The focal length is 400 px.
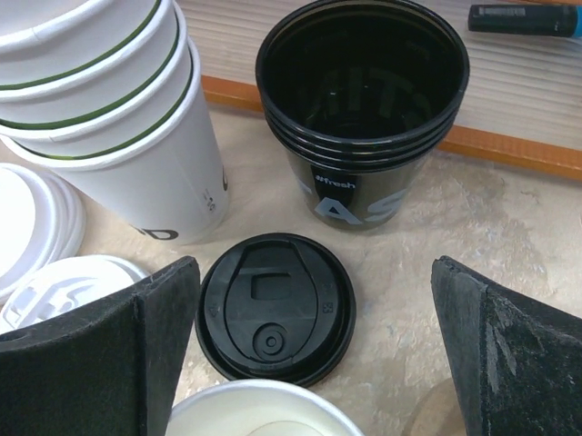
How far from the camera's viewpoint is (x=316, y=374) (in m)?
0.198

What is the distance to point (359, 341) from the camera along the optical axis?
0.714ft

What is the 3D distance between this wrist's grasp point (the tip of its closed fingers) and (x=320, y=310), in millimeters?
61

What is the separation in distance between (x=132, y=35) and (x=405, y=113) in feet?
0.468

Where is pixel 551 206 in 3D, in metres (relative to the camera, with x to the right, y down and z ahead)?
(0.168, -0.007, 0.242)

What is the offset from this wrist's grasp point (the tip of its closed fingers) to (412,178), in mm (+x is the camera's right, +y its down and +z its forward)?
(51, -37, 43)

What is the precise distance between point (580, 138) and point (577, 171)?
51 mm

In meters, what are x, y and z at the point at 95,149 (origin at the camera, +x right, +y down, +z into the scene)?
(-0.073, -0.026, 0.153)

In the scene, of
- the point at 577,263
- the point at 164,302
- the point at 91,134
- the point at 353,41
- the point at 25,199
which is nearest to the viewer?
the point at 164,302

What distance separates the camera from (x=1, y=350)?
65 mm

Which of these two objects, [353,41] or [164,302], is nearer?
[164,302]

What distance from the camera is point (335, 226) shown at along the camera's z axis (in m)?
0.244

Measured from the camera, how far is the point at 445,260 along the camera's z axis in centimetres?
13.5

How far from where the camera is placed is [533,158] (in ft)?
0.757

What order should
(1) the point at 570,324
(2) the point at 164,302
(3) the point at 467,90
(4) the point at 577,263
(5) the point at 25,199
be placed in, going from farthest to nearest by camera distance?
1. (3) the point at 467,90
2. (5) the point at 25,199
3. (4) the point at 577,263
4. (2) the point at 164,302
5. (1) the point at 570,324

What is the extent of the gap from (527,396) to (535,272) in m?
0.175

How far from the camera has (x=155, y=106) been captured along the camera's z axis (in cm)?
15.4

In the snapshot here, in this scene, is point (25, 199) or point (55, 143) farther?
point (25, 199)

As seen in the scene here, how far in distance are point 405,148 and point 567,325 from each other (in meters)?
0.091

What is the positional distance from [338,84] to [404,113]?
40 millimetres

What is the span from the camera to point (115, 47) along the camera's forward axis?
0.129 metres

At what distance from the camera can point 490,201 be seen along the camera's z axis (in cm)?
24.8

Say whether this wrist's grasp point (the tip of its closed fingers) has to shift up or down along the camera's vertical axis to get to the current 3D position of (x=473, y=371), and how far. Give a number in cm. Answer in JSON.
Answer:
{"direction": "down", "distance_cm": 2.5}

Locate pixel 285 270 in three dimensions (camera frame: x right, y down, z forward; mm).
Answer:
(-3, 28, 213)

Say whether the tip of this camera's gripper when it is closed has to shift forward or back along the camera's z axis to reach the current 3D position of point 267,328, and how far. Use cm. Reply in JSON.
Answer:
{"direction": "forward", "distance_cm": 5.3}

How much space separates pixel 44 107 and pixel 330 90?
0.449 ft

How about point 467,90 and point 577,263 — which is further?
point 467,90
